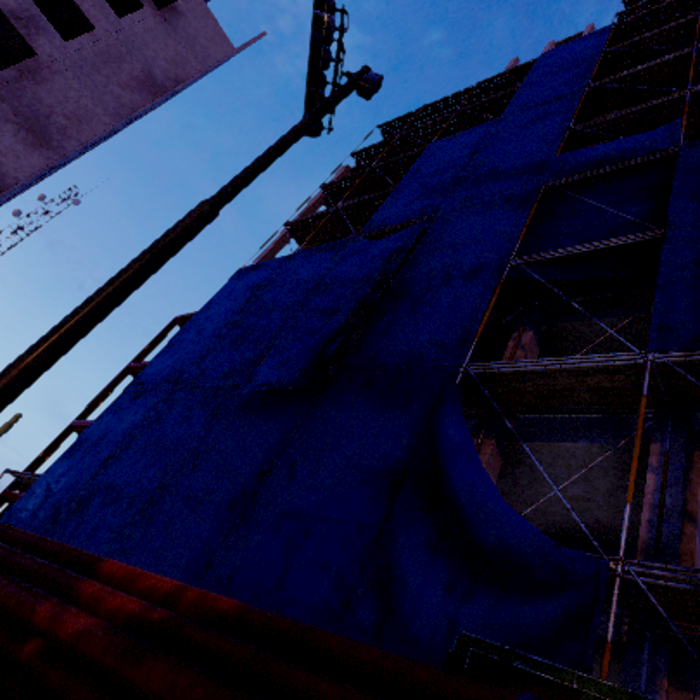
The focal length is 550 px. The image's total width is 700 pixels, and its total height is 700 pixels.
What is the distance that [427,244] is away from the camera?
711 inches

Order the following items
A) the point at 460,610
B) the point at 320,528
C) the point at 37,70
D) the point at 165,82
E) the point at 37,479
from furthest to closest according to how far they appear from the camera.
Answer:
the point at 165,82 → the point at 37,70 → the point at 37,479 → the point at 320,528 → the point at 460,610

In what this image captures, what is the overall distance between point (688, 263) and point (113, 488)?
53.8 ft

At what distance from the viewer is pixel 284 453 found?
45.2 ft

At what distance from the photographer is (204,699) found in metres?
2.00

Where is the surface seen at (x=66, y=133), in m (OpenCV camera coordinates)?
(-14.88, -11.57, 29.86)

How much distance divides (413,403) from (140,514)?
8.06 m

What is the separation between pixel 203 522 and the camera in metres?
13.6

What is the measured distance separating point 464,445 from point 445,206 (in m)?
12.0

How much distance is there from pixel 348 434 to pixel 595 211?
366 inches

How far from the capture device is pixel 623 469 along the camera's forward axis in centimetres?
1161

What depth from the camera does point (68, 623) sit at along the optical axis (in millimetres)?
2753

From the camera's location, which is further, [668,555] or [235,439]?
[235,439]

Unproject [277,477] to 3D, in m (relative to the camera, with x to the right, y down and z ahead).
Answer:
(-1.60, 2.87, 13.22)

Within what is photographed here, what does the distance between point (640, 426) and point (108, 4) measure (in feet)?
120

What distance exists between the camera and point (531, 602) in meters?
7.63

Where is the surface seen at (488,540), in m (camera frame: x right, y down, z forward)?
(2.10, 2.80, 8.39)

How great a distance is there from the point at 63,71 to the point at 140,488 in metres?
24.9

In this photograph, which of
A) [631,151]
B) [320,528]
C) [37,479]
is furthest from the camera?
[37,479]

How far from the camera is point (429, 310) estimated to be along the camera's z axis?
1492 centimetres

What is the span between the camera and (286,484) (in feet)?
42.2

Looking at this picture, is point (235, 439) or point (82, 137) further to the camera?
point (82, 137)

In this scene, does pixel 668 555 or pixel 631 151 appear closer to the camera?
pixel 668 555
